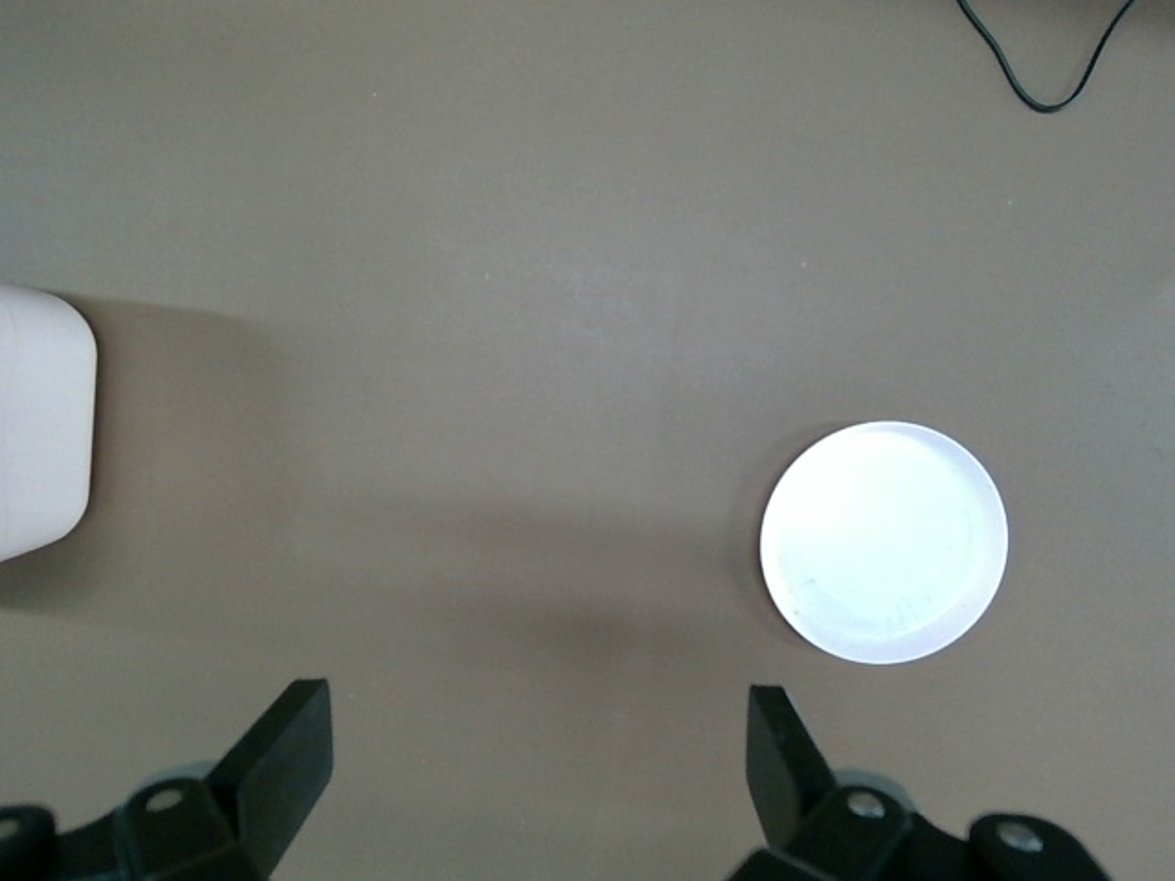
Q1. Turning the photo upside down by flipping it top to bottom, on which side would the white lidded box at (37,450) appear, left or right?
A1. left

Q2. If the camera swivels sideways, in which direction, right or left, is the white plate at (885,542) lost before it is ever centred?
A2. left

